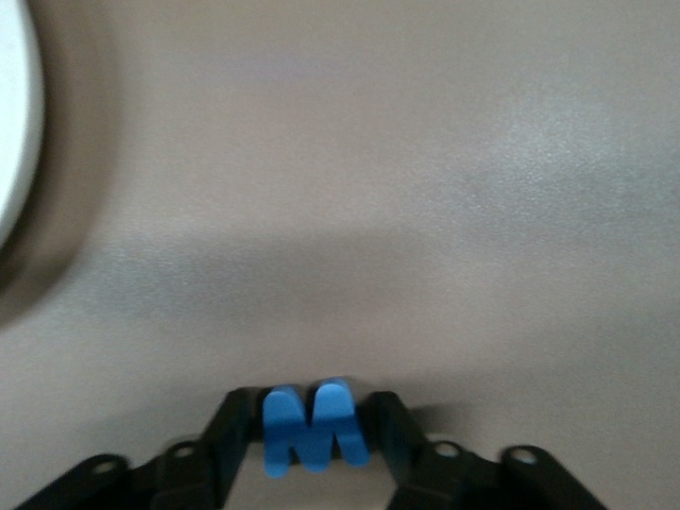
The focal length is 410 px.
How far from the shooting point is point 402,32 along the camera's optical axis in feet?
0.487

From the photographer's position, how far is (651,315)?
144 mm

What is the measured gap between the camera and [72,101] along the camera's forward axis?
15.7 centimetres

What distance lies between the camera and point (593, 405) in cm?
14.7

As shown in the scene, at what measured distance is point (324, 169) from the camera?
15.1 cm

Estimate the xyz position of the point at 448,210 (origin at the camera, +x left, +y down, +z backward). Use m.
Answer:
(-0.038, -0.017, -0.149)

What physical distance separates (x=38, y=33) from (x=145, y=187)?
0.235 feet

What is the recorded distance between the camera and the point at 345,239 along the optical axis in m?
0.152

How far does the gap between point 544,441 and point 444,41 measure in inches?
5.88

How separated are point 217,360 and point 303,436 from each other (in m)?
0.043

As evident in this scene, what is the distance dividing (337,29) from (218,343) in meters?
0.125

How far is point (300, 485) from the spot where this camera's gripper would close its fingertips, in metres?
0.029

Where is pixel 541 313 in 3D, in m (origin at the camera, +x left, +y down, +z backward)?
(-0.072, 0.021, -0.147)

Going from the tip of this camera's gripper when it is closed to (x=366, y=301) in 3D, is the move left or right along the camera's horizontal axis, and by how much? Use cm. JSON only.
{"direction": "right", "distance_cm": 2.0}

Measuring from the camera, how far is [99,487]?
3.83 inches

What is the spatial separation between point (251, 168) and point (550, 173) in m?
0.109

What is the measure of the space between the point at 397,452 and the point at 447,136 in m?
0.107

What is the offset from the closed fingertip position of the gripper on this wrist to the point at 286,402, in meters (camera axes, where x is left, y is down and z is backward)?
(0.009, -0.007, 0.016)

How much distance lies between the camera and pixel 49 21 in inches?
6.17

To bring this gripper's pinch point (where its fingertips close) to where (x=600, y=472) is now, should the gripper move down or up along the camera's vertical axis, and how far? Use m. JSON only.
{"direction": "down", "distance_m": 0.018}

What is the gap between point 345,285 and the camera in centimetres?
15.2

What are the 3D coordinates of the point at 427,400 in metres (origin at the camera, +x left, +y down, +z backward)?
(-0.031, 0.053, -0.151)
